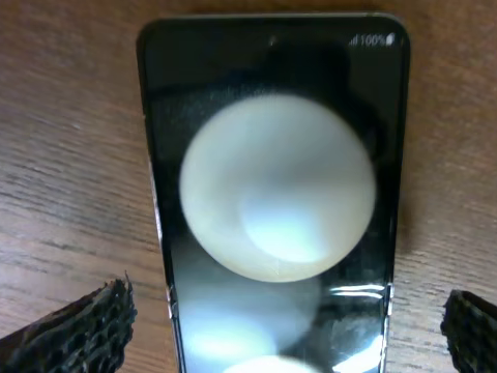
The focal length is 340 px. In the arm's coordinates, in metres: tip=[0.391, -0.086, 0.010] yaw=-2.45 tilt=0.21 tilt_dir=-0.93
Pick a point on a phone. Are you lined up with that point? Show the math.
Phone: pixel (275, 88)
Spot straight below the gripper: (292, 281)
Offset right in the picture ≈ -0.006 m
Offset up in the picture ≈ 0.059 m
Picture right, in the arm's axes = (cos(yaw), sin(yaw)) = (cos(-2.45), sin(-2.45)) = (-0.770, -0.638)
Picture up, in the arm's axes = (-sin(yaw), cos(yaw)) = (0.638, -0.770)
Move = offset right · picture right + offset up · picture up = -0.006 · (-0.770, -0.638) + 0.059 · (0.638, -0.770) = (0.042, -0.042) m
Target = tip + move = (0.391, -0.086) + (0.042, -0.042) = (0.433, -0.128) m
Length of the move = √(0.042² + (-0.042)²) = 0.059 m
Lined up (within 0.02 m)? 0.059 ≥ 0.02, so no
